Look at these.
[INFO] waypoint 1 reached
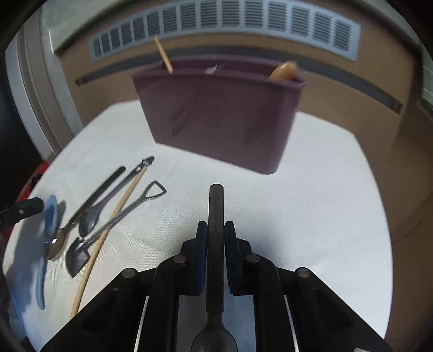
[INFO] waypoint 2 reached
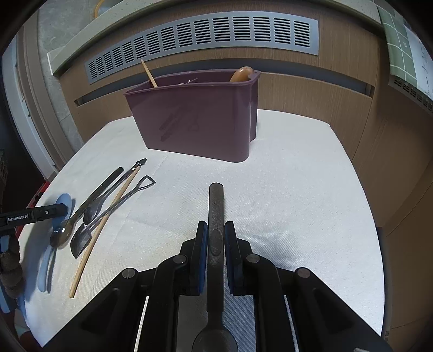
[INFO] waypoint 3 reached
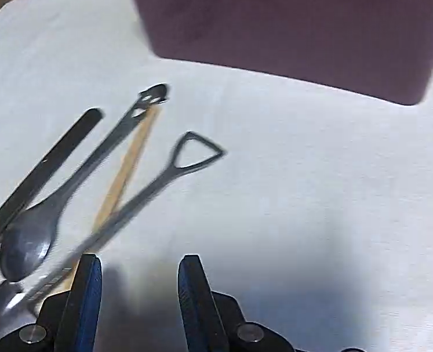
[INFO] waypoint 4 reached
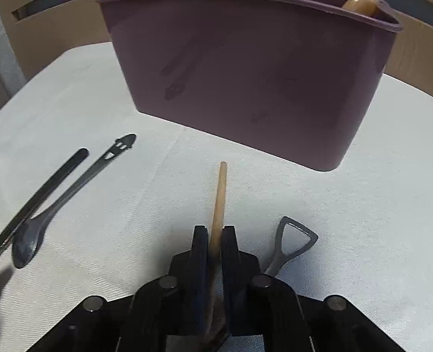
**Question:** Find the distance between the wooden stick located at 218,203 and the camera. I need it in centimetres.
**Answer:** 14.4

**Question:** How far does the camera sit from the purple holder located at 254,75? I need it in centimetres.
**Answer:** 12.1

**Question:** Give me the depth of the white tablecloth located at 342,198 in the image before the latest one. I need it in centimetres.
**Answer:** 14.6

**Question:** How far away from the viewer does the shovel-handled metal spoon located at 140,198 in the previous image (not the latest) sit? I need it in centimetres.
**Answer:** 15.6

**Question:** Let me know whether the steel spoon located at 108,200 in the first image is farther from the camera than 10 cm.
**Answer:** Yes

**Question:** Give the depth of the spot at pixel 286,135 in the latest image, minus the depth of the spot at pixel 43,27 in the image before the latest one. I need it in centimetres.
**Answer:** -13.6

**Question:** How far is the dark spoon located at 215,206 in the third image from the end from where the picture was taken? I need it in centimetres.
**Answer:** 15.1

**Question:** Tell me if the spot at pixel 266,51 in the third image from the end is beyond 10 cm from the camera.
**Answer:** Yes

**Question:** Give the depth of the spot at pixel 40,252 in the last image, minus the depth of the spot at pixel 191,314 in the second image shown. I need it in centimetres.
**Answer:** 2.6

